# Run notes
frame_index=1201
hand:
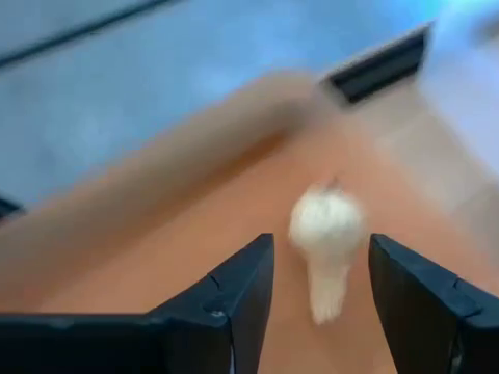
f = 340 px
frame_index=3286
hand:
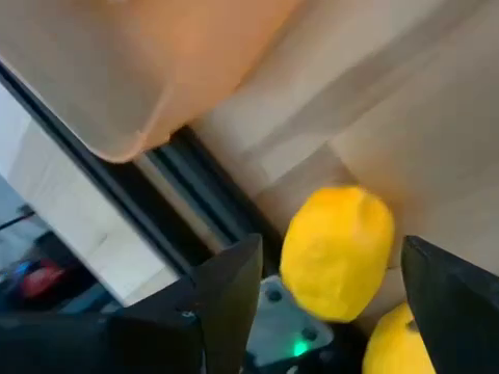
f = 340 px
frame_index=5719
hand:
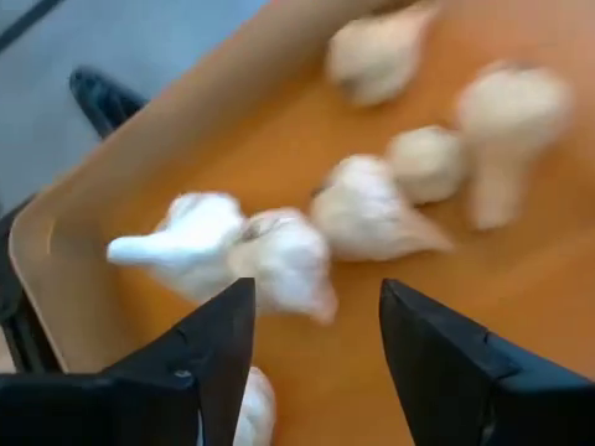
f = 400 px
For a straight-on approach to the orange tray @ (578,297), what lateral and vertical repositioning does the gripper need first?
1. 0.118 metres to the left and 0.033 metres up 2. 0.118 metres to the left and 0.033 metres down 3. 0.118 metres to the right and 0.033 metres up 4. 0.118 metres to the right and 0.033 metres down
4
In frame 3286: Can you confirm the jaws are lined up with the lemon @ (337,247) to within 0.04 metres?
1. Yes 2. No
1
